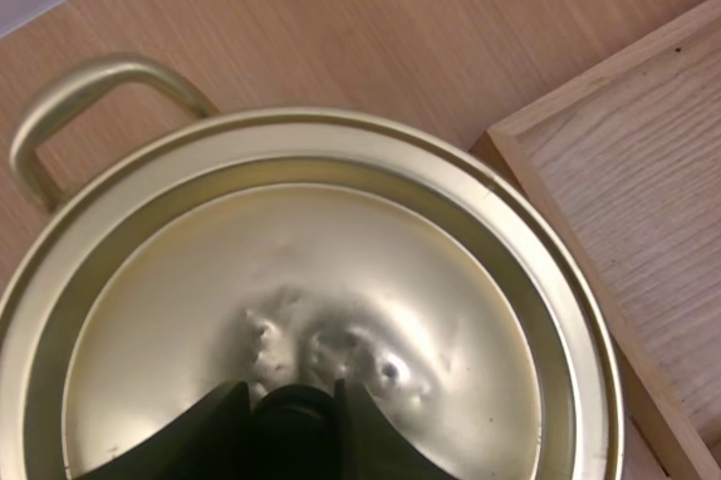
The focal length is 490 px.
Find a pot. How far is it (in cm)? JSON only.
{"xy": [271, 248], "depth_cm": 14.0}
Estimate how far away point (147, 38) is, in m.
0.199
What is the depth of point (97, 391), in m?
0.138
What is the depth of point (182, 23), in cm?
20.0
